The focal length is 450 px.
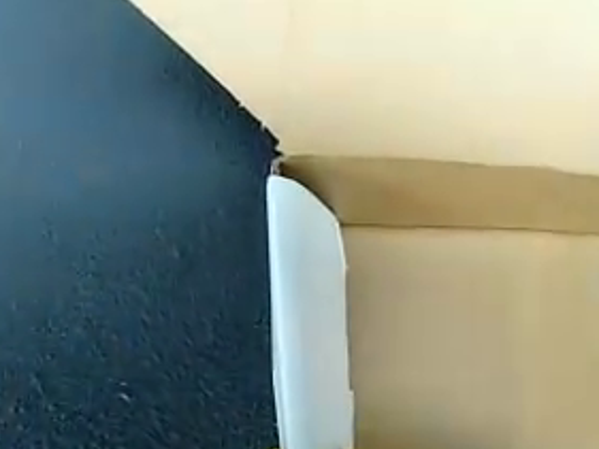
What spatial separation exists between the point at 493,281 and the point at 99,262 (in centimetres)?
10.9

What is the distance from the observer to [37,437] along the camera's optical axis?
10.6 cm

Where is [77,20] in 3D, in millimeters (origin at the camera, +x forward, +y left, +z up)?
(138, 80, 77)

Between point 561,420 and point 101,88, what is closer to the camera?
point 561,420

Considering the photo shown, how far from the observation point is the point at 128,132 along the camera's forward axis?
0.127m

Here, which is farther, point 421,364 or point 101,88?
point 101,88

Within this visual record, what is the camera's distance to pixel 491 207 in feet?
0.355

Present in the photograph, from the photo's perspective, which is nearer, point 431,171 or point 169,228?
point 431,171

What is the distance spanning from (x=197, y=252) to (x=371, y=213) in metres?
0.047

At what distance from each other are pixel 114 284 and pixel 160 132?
0.046 m

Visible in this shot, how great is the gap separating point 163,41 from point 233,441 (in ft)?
0.406

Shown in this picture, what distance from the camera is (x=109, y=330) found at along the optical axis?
0.114 metres

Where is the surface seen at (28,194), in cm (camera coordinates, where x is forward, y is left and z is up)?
(12.3, 8.4, 1.2)

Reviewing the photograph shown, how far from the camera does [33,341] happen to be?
0.370ft

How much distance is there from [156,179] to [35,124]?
0.169 ft

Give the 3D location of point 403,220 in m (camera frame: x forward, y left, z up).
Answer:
(0.113, -0.027, 0.001)

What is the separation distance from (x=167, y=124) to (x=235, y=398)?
8.1 cm

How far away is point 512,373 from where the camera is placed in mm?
109

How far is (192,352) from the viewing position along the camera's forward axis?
11.4 cm

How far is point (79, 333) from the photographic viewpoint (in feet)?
0.373

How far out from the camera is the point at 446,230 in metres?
0.115
